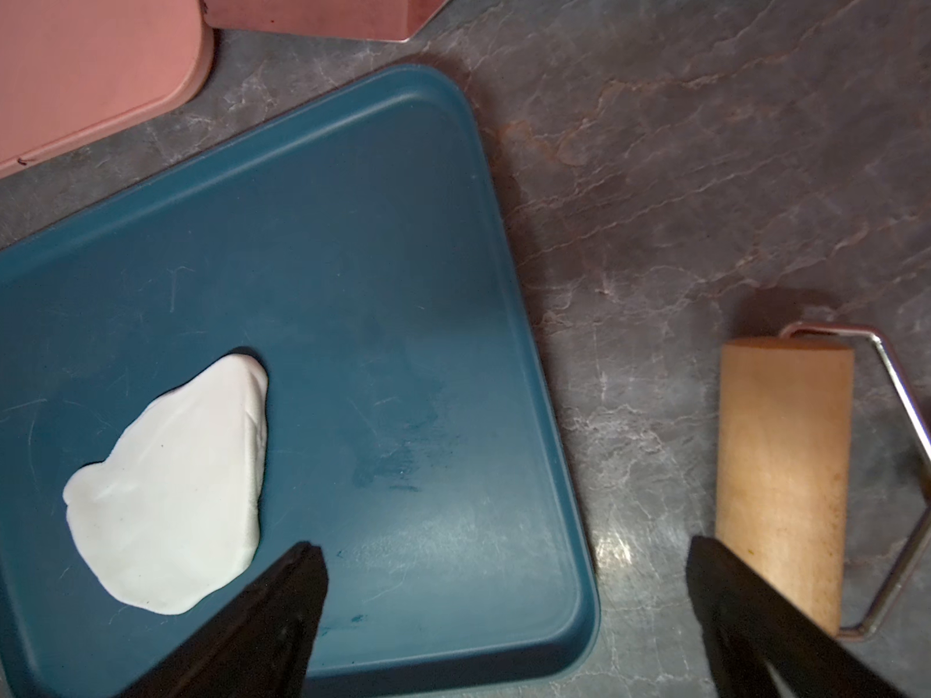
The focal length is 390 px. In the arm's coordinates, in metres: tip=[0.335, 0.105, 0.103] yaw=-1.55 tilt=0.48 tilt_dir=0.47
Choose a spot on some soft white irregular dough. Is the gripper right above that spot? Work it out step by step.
Soft white irregular dough: pixel (163, 507)
Going straight down, the gripper lands at: (544, 453)
Offset right in the picture ~ -0.210 m
Offset up in the picture ~ -0.041 m
Picture right, in the arm's axes = (cos(yaw), sin(yaw)) = (cos(-1.55), sin(-1.55)) = (0.021, -1.000)
Picture up, in the arm's axes = (-sin(yaw), cos(yaw)) = (1.000, 0.021)
Move = offset right * picture right + offset up * picture up = -0.210 * (0.021, -1.000) + (-0.041) * (1.000, 0.021) = (-0.045, 0.209) m
Goal = tip + move = (0.335, 0.105) + (-0.045, 0.209) = (0.290, 0.314) m
Distance to move = sqrt((-0.045)**2 + 0.209**2) = 0.214 m
Lined up (within 0.02 m)? 0.214 >= 0.02, so no
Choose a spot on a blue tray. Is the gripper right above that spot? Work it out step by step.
Blue tray: pixel (315, 245)
Going straight down, the gripper lands at: (544, 453)
Offset right in the picture ~ -0.117 m
Offset up in the picture ~ 0.092 m
Picture right, in the arm's axes = (cos(yaw), sin(yaw)) = (cos(-1.55), sin(-1.55)) = (0.021, -1.000)
Picture up, in the arm's axes = (-sin(yaw), cos(yaw)) = (1.000, 0.021)
Move = offset right * picture right + offset up * picture up = -0.117 * (0.021, -1.000) + 0.092 * (1.000, 0.021) = (0.090, 0.119) m
Goal = tip + move = (0.335, 0.105) + (0.090, 0.119) = (0.425, 0.224) m
Distance to move = sqrt(0.090**2 + 0.119**2) = 0.149 m
Lined up (within 0.02 m)? 0.149 >= 0.02, so no
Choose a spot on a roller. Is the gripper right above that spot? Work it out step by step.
Roller: pixel (803, 362)
Going straight down, the gripper lands at: (544, 453)
Offset right in the picture ~ 0.088 m
Offset up in the picture ~ 0.044 m
Picture right, in the arm's axes = (cos(yaw), sin(yaw)) = (cos(-1.55), sin(-1.55)) = (0.021, -1.000)
Picture up, in the arm's axes = (-sin(yaw), cos(yaw)) = (1.000, 0.021)
Move = offset right * picture right + offset up * picture up = 0.088 * (0.021, -1.000) + 0.044 * (1.000, 0.021) = (0.046, -0.087) m
Goal = tip + move = (0.335, 0.105) + (0.046, -0.087) = (0.381, 0.018) m
Distance to move = sqrt(0.046**2 + (-0.087)**2) = 0.098 m
Lined up (within 0.02 m)? 0.098 >= 0.02, so no
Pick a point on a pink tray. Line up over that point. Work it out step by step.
Pink tray: pixel (62, 71)
Going straight down, the gripper lands at: (544, 453)
Offset right in the picture ~ -0.281 m
Offset up in the picture ~ 0.191 m
Picture right, in the arm's axes = (cos(yaw), sin(yaw)) = (cos(-1.55), sin(-1.55)) = (0.021, -1.000)
Picture up, in the arm's axes = (-sin(yaw), cos(yaw)) = (1.000, 0.021)
Move = offset right * picture right + offset up * picture up = -0.281 * (0.021, -1.000) + 0.191 * (1.000, 0.021) = (0.185, 0.285) m
Goal = tip + move = (0.335, 0.105) + (0.185, 0.285) = (0.520, 0.390) m
Distance to move = sqrt(0.185**2 + 0.285**2) = 0.340 m
Lined up before moving (within 0.02 m)? 0.340 >= 0.02, so no
